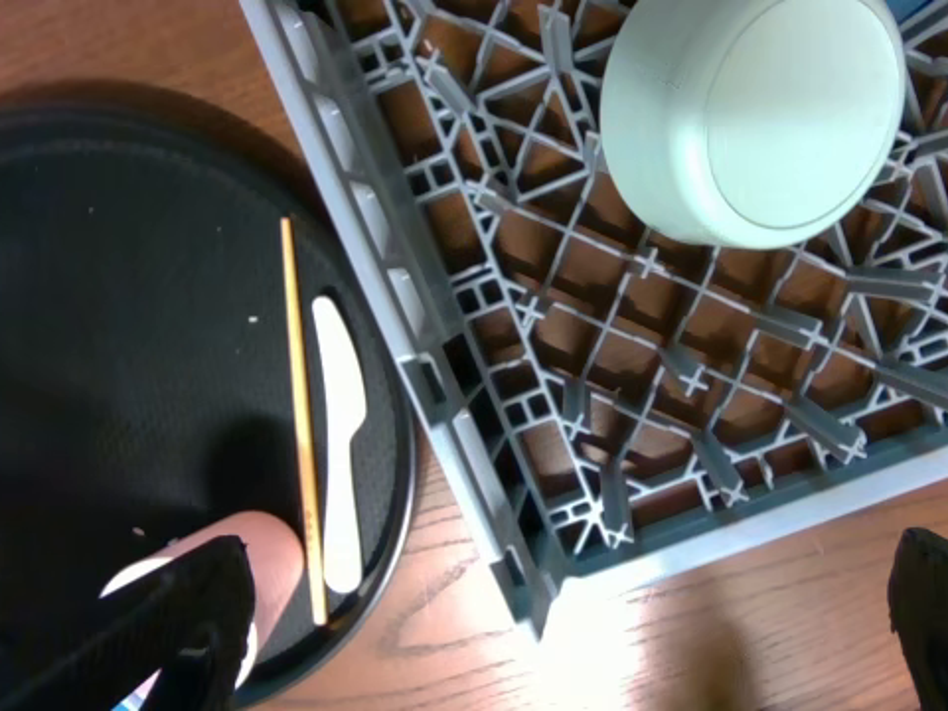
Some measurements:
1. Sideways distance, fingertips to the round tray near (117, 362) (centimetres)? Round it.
26 cm to the left
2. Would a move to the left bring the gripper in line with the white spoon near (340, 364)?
yes
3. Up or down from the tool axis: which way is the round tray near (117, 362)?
down
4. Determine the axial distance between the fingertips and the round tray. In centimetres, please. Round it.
26 cm
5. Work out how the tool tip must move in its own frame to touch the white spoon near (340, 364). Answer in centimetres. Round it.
13 cm to the left, 8 cm down, 25 cm forward
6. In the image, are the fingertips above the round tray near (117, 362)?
no
